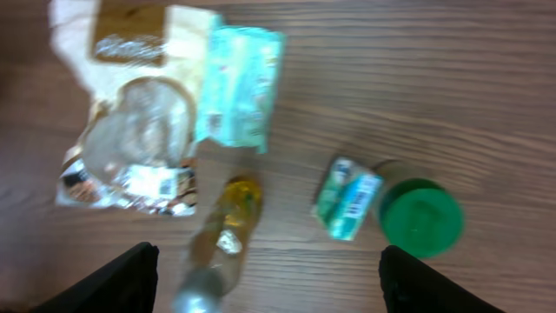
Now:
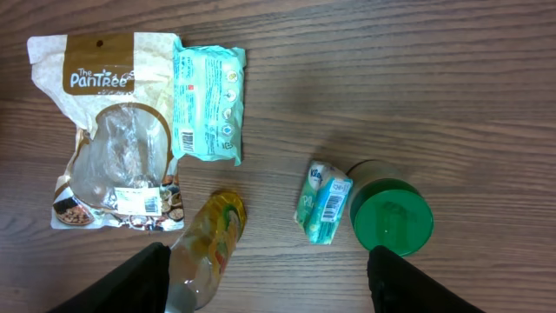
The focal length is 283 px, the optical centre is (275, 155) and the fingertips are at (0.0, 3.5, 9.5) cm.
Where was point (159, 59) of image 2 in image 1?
[194, 35]
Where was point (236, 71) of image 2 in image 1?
[275, 56]
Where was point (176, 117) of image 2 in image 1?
[204, 98]
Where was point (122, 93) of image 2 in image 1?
[150, 66]
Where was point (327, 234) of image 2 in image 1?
[348, 230]
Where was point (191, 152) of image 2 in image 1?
[216, 135]
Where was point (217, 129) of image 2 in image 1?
[247, 114]
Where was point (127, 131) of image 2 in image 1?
[151, 107]
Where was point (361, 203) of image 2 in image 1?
[392, 200]
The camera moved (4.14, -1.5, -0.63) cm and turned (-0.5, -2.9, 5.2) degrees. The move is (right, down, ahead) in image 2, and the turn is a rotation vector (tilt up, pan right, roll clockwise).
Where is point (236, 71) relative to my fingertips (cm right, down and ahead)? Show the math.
Match in image 1: (275, 56)
Lens distortion: small
Corrected for the turn = (275, 56) rotated by (0.5, 2.9, -5.2) degrees = (280, 53)
Parallax in x = 280 - 236 = 44 px
Pixels from centre = 280 - 275 = 5 px
Depth = (focal length * move right - pixels from centre * move ahead) / parallax = (283 * 4.14 - 5 * (-0.63)) / 44 = (1171.62 - (-3.15)) / 44 = 1174.77 / 44 = 26.7 cm
Right of the camera = (x - centre x) * depth / focal length = (236 - 275) * 26.7 / 283 = -3.7 cm
Down from the camera = (y - centre y) * depth / focal length = (71 - 155) * 26.7 / 283 = -7.9 cm
From the fingertips = (right, down, depth) - fingertips = (-3.7, -7.9, 26.7) - (0.0, 3.5, 9.5) = (-3.7, -11.4, 17.2) cm
Would closing now pinch that exact spot? no
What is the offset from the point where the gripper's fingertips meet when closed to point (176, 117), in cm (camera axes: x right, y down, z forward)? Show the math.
Match in image 1: (204, 98)
Lens distortion: small
Corrected for the turn = (204, 98) rotated by (0.5, 2.9, -5.2) degrees = (214, 102)
Parallax in x = 214 - 176 = 38 px
Pixels from centre = 214 - 275 = -61 px
Depth = (focal length * move right - pixels from centre * move ahead) / parallax = (283 * 4.14 - (-61) * (-0.63)) / 38 = (1171.62 - 38.43) / 38 = 1133.19 / 38 = 29.8 cm
Right of the camera = (x - centre x) * depth / focal length = (176 - 275) * 29.8 / 283 = -10.4 cm
Down from the camera = (y - centre y) * depth / focal length = (117 - 155) * 29.8 / 283 = -4.0 cm
From the fingertips = (right, down, depth) - fingertips = (-10.4, -4.0, 29.8) - (0.0, 3.5, 9.5) = (-10.4, -7.5, 20.3) cm
Would closing now pinch that exact spot? no
